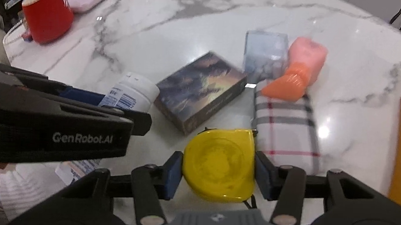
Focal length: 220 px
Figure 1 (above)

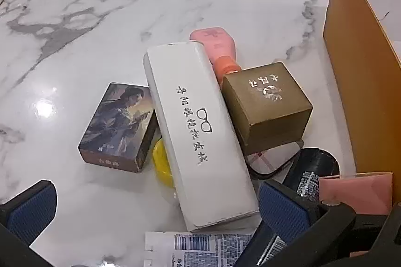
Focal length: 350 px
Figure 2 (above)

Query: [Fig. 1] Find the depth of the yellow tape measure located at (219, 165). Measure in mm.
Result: 116 mm
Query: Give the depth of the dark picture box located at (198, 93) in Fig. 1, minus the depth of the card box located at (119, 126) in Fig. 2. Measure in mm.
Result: -121 mm
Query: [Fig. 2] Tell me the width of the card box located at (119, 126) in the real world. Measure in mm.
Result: 61 mm
